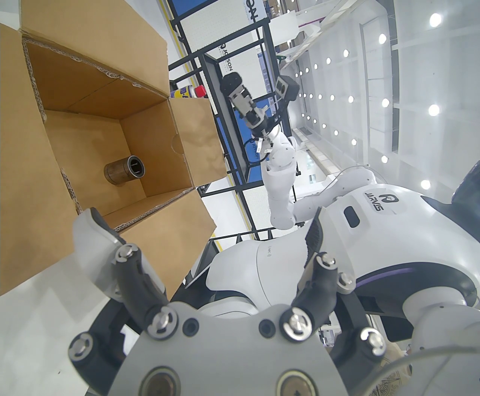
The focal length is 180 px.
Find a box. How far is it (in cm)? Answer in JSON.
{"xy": [85, 101], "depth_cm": 31.5}
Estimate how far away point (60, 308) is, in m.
0.264
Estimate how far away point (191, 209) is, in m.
0.411
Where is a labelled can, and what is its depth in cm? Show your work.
Location: (125, 169)
Endpoints: (105, 177), (143, 164)
Size in the image = √((143 - 105)² + (177 - 164)²) = 40 px
Actual size ≈ 8.4 cm
Distance from the camera = focal length × actual size / size in the image = 180 × 8.4 / 40 = 37.8 cm
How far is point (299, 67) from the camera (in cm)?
561.2
